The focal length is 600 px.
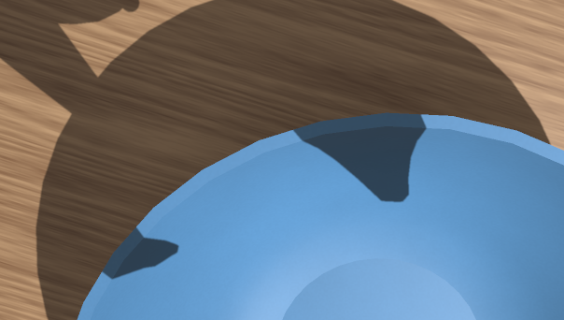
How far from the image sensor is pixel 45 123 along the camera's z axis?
20.1cm

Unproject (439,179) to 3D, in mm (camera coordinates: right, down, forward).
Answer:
(44, 5, 167)

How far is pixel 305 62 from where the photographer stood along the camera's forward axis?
0.627 ft

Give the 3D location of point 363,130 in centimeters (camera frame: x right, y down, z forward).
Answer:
(1.9, -0.7, 13.6)

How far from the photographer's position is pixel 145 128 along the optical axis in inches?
7.82

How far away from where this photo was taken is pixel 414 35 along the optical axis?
0.614ft

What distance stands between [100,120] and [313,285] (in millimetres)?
88

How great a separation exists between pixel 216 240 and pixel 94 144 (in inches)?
2.29

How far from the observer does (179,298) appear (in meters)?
0.18

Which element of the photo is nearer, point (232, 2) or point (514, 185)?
point (514, 185)

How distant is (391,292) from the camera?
0.19 metres

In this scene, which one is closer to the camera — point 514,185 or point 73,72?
point 514,185

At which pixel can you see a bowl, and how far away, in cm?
(397, 275), 19.4 cm

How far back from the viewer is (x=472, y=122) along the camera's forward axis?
133mm

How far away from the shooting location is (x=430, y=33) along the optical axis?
18.7 cm

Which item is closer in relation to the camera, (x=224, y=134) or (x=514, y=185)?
(x=514, y=185)

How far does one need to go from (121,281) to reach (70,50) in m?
0.09

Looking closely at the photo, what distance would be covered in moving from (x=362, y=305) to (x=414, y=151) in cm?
6.6
